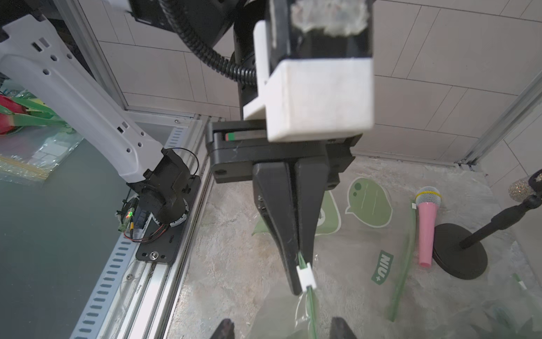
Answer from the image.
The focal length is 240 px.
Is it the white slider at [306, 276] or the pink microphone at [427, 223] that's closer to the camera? the white slider
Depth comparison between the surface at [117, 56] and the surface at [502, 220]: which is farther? the surface at [117, 56]
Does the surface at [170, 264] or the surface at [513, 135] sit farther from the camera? the surface at [513, 135]
